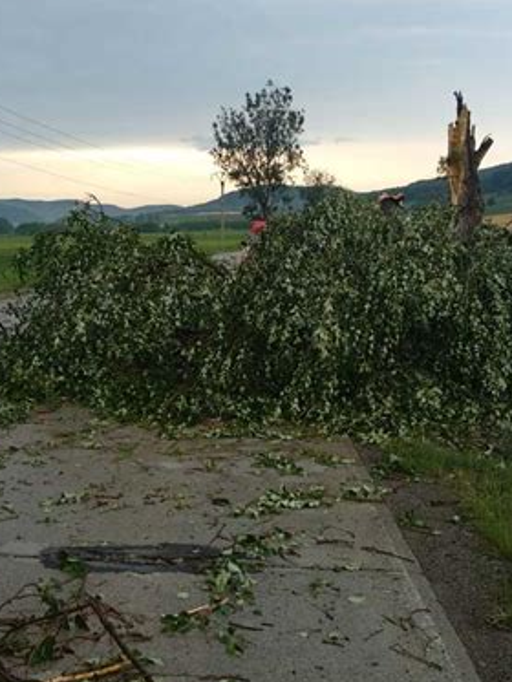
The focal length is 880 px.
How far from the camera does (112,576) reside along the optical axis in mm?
4250

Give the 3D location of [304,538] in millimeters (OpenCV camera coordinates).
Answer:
(255, 1039, 4789)

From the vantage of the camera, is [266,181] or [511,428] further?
[266,181]

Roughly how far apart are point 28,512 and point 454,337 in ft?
13.1

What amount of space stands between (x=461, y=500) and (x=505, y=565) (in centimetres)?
94

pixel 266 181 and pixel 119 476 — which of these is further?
pixel 266 181

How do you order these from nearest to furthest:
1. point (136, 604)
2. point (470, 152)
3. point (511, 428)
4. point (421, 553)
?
point (136, 604) → point (421, 553) → point (511, 428) → point (470, 152)

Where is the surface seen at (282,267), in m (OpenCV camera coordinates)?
(0.24, -0.65, 7.81)

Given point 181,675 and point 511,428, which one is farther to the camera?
point 511,428

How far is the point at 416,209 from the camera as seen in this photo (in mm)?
9562

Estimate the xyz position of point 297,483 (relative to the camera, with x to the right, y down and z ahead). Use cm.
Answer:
(26, 91, 578)

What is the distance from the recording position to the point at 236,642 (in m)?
3.62

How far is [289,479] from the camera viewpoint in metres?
5.85

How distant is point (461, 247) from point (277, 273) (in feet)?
6.59

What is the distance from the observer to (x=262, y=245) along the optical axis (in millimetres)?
8440

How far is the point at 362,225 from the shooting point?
8.81 meters

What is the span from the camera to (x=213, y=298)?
789 cm

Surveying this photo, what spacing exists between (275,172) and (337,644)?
34.3 m

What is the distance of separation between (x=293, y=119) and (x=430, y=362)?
31.2 m

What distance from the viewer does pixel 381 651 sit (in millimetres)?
3581

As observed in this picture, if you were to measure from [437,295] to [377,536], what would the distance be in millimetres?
3074

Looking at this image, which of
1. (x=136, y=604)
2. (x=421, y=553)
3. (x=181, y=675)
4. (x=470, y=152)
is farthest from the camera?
(x=470, y=152)

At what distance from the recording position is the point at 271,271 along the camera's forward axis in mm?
7890
